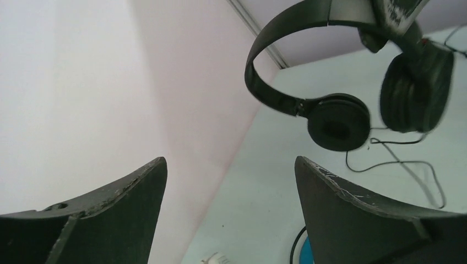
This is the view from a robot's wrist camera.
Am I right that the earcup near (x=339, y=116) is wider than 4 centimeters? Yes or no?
Yes.
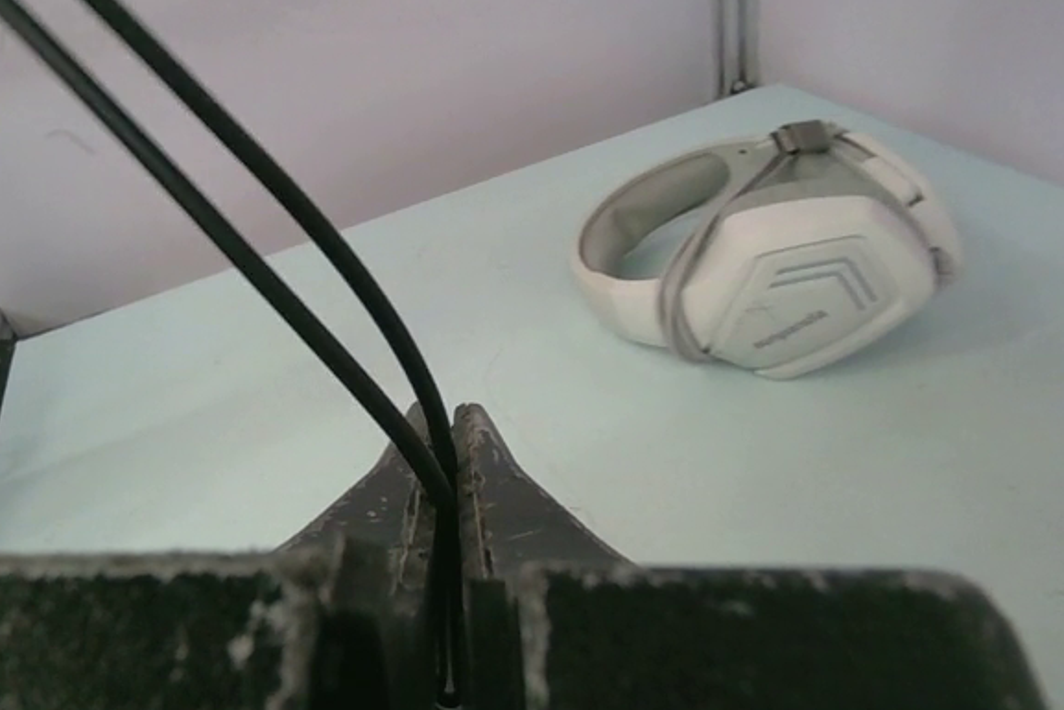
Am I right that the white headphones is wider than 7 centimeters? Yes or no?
Yes.
